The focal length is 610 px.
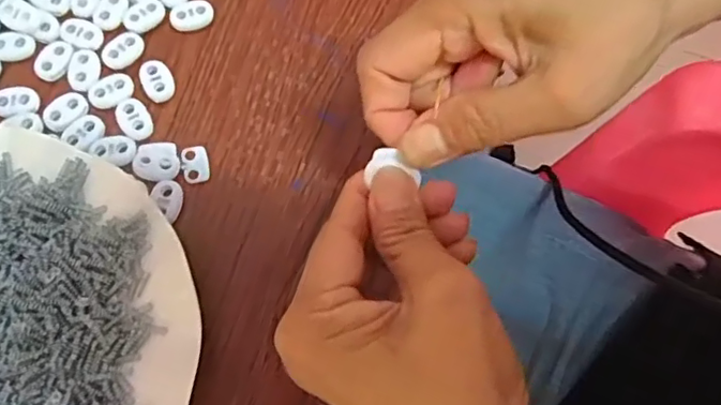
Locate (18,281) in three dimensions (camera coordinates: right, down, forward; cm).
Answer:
(-14.7, 3.4, 25.0)

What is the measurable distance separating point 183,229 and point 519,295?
0.764ft

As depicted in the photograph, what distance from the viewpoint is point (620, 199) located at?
469mm

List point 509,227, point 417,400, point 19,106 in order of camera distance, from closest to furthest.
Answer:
point 417,400 → point 19,106 → point 509,227

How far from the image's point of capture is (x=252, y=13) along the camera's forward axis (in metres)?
0.322

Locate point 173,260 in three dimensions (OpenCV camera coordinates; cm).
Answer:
(-8.2, 2.6, 25.9)

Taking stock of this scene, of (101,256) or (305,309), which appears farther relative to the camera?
(101,256)

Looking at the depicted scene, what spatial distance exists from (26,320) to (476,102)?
20.4cm

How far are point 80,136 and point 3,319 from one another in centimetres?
9.3

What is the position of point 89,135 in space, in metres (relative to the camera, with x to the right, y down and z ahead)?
(-0.133, -0.033, 0.288)

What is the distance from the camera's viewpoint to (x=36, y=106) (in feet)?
0.950

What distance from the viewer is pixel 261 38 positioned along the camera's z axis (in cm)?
31.9

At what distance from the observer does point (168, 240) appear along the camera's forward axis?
0.262m

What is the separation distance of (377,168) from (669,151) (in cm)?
24.4

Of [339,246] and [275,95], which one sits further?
[275,95]

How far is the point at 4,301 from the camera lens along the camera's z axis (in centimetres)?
24.8

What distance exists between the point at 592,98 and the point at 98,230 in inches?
8.12

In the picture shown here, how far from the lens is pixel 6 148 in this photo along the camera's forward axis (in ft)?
0.870

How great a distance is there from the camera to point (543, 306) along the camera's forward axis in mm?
412

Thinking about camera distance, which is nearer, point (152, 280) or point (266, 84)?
point (152, 280)

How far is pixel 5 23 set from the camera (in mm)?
295

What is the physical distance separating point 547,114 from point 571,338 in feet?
0.807

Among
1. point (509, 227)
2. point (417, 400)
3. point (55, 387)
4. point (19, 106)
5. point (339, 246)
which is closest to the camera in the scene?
point (417, 400)
